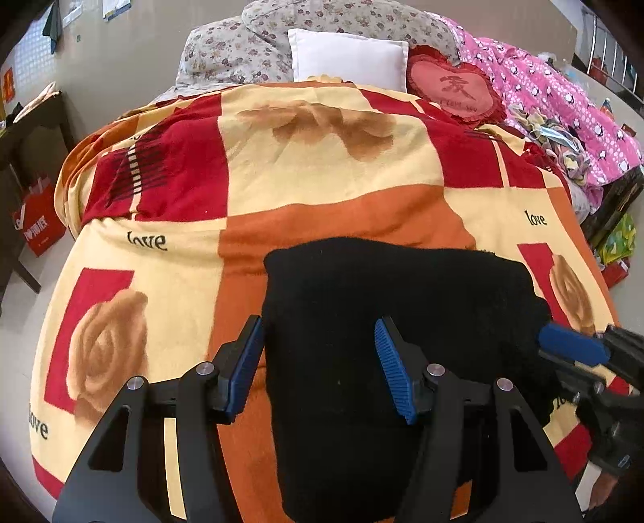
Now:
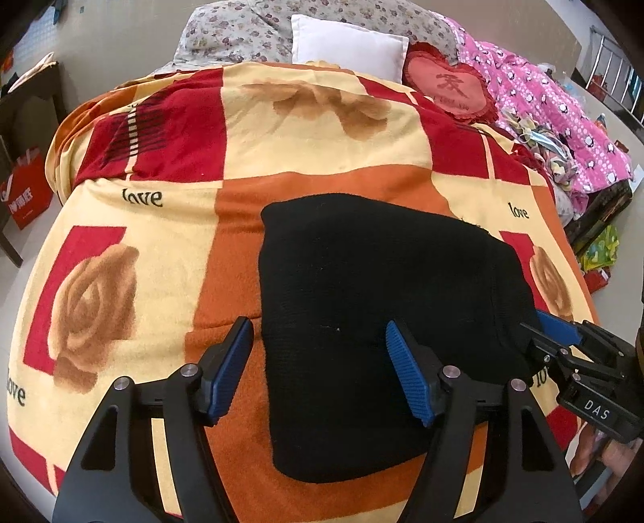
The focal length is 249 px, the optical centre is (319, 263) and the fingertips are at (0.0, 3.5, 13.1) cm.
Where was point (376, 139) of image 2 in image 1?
[382, 159]
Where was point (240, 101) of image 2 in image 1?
[238, 131]
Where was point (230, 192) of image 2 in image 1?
[232, 232]
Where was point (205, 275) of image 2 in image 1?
[213, 322]
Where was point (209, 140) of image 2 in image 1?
[210, 174]
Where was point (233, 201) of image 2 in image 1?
[236, 243]
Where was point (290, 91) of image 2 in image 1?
[288, 115]
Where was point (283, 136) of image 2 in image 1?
[285, 165]
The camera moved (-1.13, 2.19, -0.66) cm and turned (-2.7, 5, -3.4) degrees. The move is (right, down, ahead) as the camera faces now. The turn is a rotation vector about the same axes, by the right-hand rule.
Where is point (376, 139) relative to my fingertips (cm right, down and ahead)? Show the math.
In image 1: (382, 159)
Lens distortion: too large to triangulate
Depth by eye ≈ 26.8 cm
Right of the camera ≈ 6.9 cm
Down from the camera ≈ -15.0 cm
From the fingertips = (right, down, depth) - fingertips = (6.9, -15.0, 26.8) - (0.0, 3.5, 13.1) = (6.9, -18.5, 13.7) cm
Between the fingers? no
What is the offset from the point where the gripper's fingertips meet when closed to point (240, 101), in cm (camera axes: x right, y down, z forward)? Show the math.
In image 1: (238, 131)
Lens distortion: too large to triangulate
Depth by eye ≈ 23.5 cm
Right of the camera ≈ -9.2 cm
Down from the camera ≈ -19.0 cm
From the fingertips = (right, down, depth) - fingertips = (-9.2, -19.0, 23.5) - (0.0, 3.5, 13.1) = (-9.2, -22.5, 10.4) cm
Between the fingers? no
